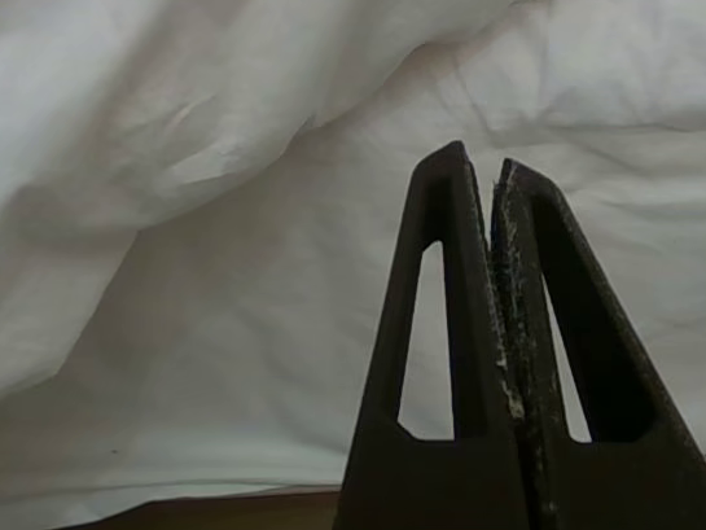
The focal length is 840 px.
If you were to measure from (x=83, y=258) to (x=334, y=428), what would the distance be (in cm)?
20.7

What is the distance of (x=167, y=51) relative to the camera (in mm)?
266

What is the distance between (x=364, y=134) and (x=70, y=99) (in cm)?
13.4

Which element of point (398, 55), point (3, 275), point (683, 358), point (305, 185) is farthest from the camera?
point (683, 358)

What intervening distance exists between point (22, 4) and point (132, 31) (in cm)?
3.0

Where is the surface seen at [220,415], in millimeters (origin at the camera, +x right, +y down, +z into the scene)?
(-71, 81, 470)

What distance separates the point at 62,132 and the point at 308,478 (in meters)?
0.29

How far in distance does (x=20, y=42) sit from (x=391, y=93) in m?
0.15

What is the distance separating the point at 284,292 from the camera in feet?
1.35

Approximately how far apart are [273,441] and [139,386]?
7.9 cm

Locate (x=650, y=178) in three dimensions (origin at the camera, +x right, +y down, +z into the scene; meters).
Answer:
(0.134, -0.039, 0.367)

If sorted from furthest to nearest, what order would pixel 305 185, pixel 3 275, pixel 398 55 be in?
pixel 305 185 > pixel 398 55 > pixel 3 275

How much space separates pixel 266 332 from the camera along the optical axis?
43.1 centimetres

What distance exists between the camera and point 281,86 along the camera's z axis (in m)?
0.29

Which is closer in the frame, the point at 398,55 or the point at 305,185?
the point at 398,55

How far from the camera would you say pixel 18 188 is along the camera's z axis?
0.818 ft

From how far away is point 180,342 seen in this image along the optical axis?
17.29 inches

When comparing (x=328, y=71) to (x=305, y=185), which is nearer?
(x=328, y=71)

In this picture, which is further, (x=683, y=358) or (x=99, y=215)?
(x=683, y=358)

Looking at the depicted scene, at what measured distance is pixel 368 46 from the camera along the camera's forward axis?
0.30 metres

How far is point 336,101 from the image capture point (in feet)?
1.03

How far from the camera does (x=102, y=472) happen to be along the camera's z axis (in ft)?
1.57

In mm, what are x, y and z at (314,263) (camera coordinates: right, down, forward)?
(-18, -1, 397)
